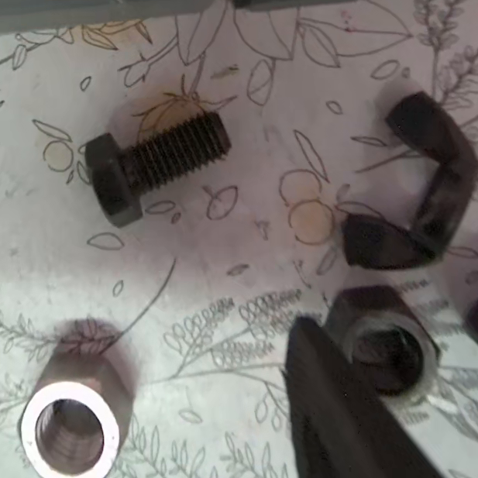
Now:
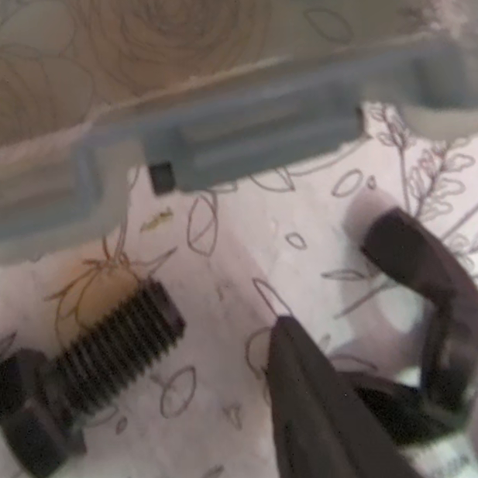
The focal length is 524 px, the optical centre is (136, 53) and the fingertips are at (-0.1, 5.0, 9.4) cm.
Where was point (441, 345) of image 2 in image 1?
[435, 190]
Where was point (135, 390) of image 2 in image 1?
[189, 192]
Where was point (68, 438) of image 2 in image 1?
[134, 197]
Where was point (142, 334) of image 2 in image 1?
[199, 141]
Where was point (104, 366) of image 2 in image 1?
[167, 154]
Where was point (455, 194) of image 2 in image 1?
[477, 94]
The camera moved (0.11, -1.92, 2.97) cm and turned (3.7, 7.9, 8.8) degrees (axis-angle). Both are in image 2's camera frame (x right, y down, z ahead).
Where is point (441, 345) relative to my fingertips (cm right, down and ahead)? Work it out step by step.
Same point in image 1: (435, 190)
Lens distortion: small
With the camera's turn undone = (435, 190) rotated by (-3.7, -7.9, -8.8) degrees = (368, 176)
Parallax in y = 176 - 345 = -169 px
Pixels from centre = 176 - 53 = 123 px
Depth = (focal length · move down - pixels from centre · move ahead) / parallax = (524 · (-1.92) - 123 · 2.97) / (-169) = (-1006.08 - 365.31) / (-169) = -1371.39 / (-169) = 8.1 cm
Right of the camera ≈ 4.8 cm
Down from the camera ≈ 4.3 cm
Offset = (right, down, depth) - fingertips = (4.8, 4.3, 8.1) - (-0.1, 5.0, 9.4) = (4.9, -0.7, -1.3) cm
Would closing now pinch that exact spot? maybe
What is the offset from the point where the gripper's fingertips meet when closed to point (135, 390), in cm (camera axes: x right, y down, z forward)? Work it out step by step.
Same point in image 1: (189, 192)
Lens distortion: small
With the camera's turn undone = (189, 192) rotated by (-3.7, -7.9, -8.8) degrees = (141, 223)
Parallax in y = 223 - 390 = -167 px
Pixels from centre = 223 - 53 = 170 px
Depth = (focal length · move down - pixels from centre · move ahead) / parallax = (524 · (-1.92) - 170 · 2.97) / (-167) = (-1006.08 - 504.9) / (-167) = -1510.98 / (-167) = 9.0 cm
Right of the camera ≈ 0.0 cm
Down from the camera ≈ 5.4 cm
Offset = (right, down, depth) - fingertips = (0.0, 5.4, 9.0) - (-0.1, 5.0, 9.4) = (0.1, 0.4, -0.4) cm
Would closing now pinch that exact spot? yes
